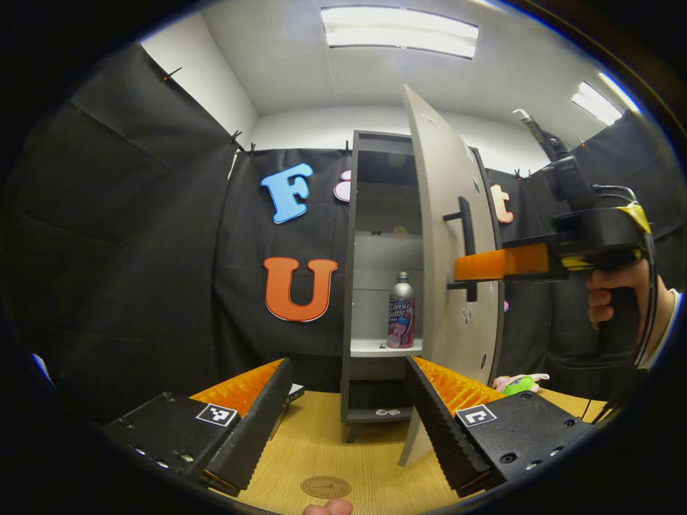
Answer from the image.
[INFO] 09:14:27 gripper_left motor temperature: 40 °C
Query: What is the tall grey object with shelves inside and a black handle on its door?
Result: It is a cabinet.
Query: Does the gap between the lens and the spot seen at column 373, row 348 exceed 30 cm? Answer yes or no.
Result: Yes
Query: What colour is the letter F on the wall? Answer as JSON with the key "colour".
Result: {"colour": "blue"}
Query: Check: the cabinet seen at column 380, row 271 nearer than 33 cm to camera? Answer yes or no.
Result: No
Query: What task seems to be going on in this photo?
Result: Opening or closing a cabinet door
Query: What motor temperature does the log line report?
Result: The log line reports a motor temperature of 40 °C.
